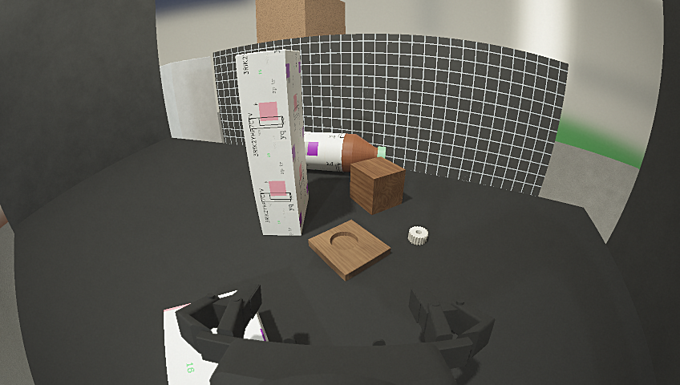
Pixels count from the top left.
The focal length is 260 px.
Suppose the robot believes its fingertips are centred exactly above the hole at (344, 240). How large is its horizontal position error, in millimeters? 124
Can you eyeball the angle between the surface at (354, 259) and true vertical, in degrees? 90
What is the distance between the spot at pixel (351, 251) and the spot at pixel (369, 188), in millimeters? 95
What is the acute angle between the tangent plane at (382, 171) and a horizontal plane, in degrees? 0
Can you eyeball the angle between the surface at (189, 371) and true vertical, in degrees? 90
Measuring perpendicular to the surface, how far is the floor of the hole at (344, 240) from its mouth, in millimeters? 6
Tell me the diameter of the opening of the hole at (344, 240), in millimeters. 31
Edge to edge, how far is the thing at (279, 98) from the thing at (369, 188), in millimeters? 61
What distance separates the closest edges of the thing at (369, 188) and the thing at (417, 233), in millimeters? 59
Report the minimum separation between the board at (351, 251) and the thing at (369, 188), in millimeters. 36
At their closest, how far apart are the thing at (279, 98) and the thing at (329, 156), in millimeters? 71
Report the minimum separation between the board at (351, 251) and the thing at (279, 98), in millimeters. 20
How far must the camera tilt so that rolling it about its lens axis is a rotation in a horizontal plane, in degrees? 60
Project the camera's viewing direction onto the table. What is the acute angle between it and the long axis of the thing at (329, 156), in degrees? 78
